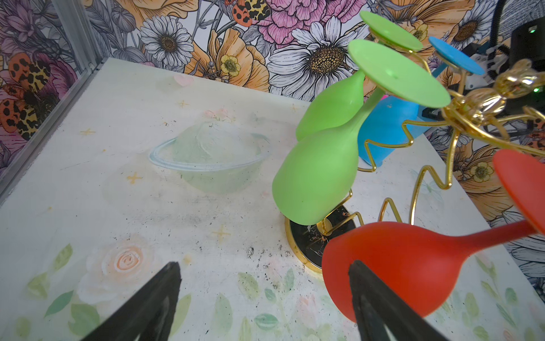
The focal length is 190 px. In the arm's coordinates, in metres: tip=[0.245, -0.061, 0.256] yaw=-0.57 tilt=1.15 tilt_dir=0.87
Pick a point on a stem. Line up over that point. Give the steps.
Stem: at (470, 240)
Going straight down, the gripper lands at: (217, 309)
Offset right in the picture ≈ 0.137 m
Offset up in the picture ≈ 0.022 m
Picture right, in the arm's axes = (cos(yaw), sin(yaw)) = (cos(-0.57), sin(-0.57)) = (0.842, -0.540)
Picture up, in the arm's axes = (-sin(yaw), cos(yaw)) = (0.540, 0.842)
Move = offset right × picture right + offset up × picture up = 0.137 × (0.842, -0.540) + 0.022 × (0.540, 0.842) = (0.127, -0.055) m
Goal = tip + move = (0.245, -0.061) + (0.127, -0.055) = (0.372, -0.116) m
Distance to move = √(0.127² + (-0.055)²) = 0.138 m
Lined up before moving (within 0.02 m)? 0.138 ≥ 0.02, so no
